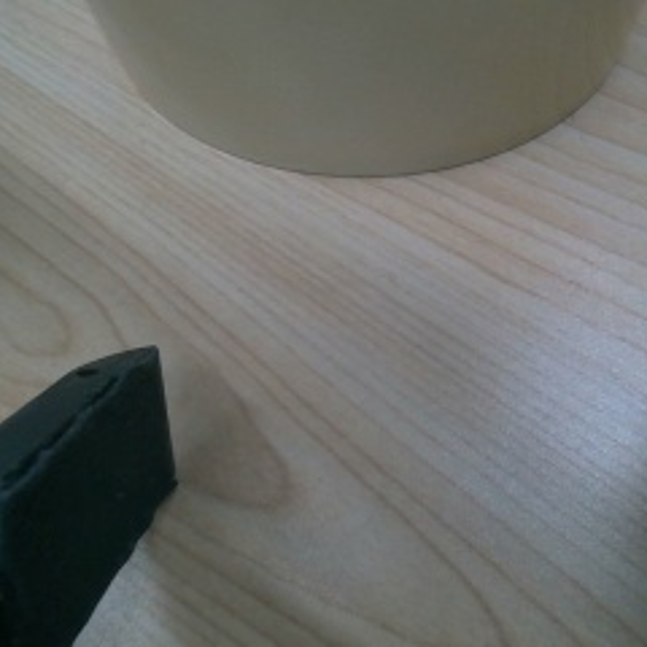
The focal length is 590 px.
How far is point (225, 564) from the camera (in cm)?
9.0
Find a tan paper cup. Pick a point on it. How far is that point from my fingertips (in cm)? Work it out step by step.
Where the fingertips would meet: at (441, 357), depth ≈ 11.2 cm
Tan paper cup: at (327, 87), depth ≈ 10.4 cm
Forward = object depth − fingertip depth = 10.4 − 11.2 = -0.8 cm
Right of the fingertips ≈ -2.1 cm
Down from the fingertips ≈ -4.9 cm
Total distance = √(forward² + right² + down²) = √((-0.8)² + (-2.1)² + (-4.9)²) = 5.4 cm
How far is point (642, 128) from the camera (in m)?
0.13
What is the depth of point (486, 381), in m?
0.10
